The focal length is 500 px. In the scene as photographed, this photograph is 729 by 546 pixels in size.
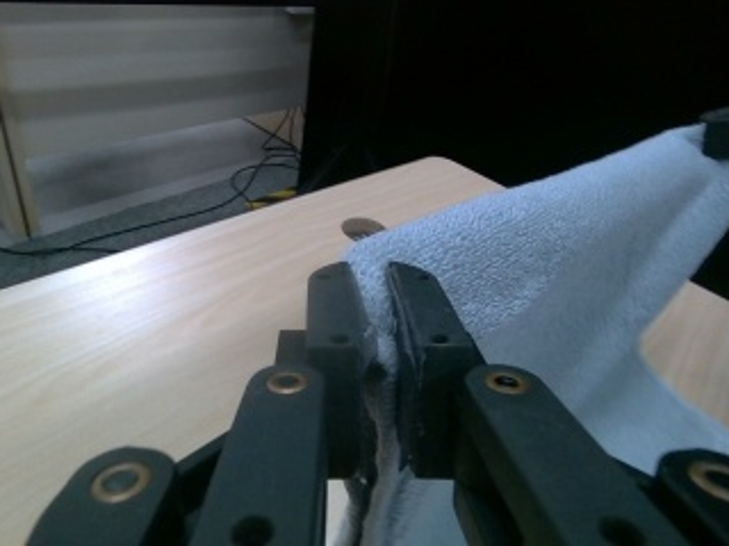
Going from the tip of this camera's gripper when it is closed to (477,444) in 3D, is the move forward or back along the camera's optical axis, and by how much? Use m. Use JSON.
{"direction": "back", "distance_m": 0.047}

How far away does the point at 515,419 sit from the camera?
0.064 meters

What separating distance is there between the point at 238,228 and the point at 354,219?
12.6 centimetres

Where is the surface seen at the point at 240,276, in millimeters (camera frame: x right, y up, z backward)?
(-106, -3, -414)

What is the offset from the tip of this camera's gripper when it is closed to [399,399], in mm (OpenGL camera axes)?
(7, -15, 25)

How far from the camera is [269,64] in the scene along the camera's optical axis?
1749 millimetres

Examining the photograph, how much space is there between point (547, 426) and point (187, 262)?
39.3 cm

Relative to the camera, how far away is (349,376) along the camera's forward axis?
0.078m

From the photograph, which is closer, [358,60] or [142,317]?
[142,317]

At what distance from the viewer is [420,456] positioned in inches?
3.27

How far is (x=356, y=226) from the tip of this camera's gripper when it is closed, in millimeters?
408

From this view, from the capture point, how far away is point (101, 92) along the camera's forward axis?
133.0 centimetres

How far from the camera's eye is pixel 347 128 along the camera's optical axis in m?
1.511

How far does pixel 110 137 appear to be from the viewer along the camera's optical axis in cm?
142.3

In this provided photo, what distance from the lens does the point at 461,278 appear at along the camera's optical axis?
15.7 cm

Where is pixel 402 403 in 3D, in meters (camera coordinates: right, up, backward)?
(0.006, -0.023, -0.087)

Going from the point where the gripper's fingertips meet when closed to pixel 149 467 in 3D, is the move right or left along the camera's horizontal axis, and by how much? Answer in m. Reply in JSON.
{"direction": "left", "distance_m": 0.025}

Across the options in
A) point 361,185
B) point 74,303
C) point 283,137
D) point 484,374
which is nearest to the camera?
point 484,374

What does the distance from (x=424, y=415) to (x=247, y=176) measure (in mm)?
2018

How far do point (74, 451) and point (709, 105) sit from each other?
116.1cm

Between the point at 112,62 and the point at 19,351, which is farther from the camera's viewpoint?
the point at 112,62

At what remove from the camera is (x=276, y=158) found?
2.169 metres

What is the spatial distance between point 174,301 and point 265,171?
5.753ft

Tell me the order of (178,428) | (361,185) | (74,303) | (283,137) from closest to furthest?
(178,428) < (74,303) < (361,185) < (283,137)

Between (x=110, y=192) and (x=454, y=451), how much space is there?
184.1 cm

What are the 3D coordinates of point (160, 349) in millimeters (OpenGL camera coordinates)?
(-142, -53, -333)

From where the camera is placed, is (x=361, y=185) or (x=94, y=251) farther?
(x=94, y=251)
